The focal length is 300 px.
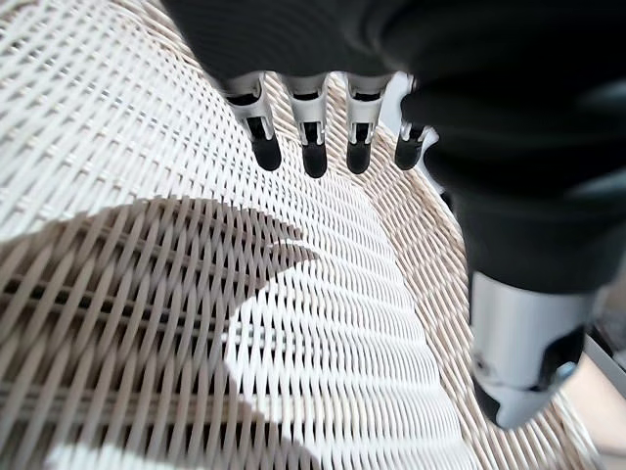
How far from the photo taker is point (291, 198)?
20.6 cm

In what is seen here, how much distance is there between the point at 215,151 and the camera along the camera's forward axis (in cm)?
17.7

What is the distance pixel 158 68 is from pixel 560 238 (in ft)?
0.718

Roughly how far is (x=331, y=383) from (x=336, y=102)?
0.227 m

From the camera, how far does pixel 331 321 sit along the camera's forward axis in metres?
0.159

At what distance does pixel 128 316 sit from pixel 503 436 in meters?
0.198

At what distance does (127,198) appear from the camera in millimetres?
117

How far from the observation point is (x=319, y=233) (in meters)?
0.204

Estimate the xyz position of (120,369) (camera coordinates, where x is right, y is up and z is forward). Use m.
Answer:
(-0.055, -0.032, 0.086)

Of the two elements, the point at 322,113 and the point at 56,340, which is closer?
the point at 56,340

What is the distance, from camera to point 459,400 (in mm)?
192

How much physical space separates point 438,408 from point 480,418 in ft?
0.089

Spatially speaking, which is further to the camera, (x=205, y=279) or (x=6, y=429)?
(x=205, y=279)

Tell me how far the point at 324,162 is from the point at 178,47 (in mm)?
149

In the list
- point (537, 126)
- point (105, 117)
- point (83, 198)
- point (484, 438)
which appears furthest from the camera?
point (484, 438)

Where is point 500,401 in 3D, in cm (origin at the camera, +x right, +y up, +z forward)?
(4.4, -3.7, 7.6)

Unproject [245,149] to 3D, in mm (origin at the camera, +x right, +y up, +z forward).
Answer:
(-49, 68, 203)

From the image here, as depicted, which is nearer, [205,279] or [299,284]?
[205,279]

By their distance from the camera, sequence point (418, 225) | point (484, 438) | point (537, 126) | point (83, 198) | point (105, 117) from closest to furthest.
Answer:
point (537, 126) → point (83, 198) → point (105, 117) → point (484, 438) → point (418, 225)

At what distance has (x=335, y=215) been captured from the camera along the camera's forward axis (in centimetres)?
23.7

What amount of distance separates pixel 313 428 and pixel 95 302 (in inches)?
3.37

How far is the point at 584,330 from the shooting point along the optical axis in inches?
2.40

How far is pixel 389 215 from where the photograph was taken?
0.969ft
